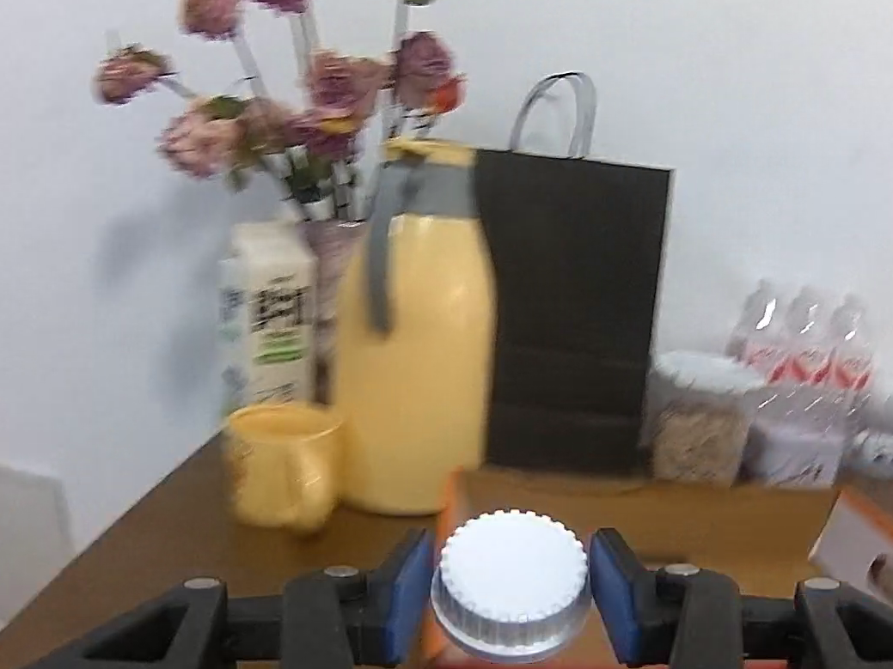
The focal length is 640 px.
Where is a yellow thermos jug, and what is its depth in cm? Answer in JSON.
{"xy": [415, 298], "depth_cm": 50.0}
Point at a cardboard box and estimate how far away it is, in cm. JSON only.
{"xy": [759, 534], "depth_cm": 50.0}
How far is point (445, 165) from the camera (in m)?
0.51
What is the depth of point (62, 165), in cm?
69.8
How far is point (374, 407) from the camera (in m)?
0.52
